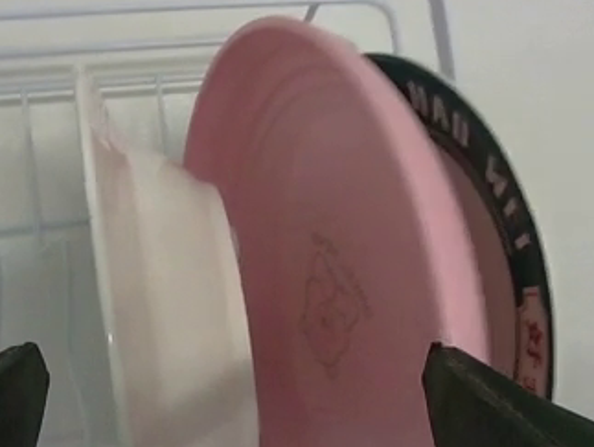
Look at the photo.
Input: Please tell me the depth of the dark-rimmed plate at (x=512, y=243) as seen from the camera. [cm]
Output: 20.3
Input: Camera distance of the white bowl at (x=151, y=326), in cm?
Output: 17.1
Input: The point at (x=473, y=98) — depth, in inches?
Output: 15.3
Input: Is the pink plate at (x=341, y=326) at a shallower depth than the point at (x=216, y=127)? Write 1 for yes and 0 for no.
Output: 1
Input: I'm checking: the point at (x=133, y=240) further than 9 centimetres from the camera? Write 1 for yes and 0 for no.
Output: 1
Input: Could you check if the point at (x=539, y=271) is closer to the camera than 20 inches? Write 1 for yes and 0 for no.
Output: 1
